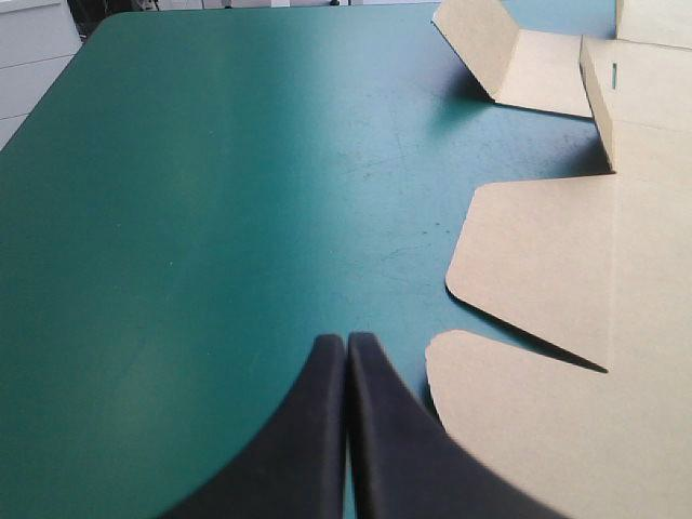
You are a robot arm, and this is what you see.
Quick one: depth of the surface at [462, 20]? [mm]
~503 millimeters.
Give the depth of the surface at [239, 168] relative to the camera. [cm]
~44.8 centimeters.
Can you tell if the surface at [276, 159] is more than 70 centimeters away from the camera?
No.
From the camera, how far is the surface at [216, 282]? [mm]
~353 millimeters.
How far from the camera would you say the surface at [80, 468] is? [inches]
~10.4 inches.
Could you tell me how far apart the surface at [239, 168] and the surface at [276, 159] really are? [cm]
~3.2 centimeters.
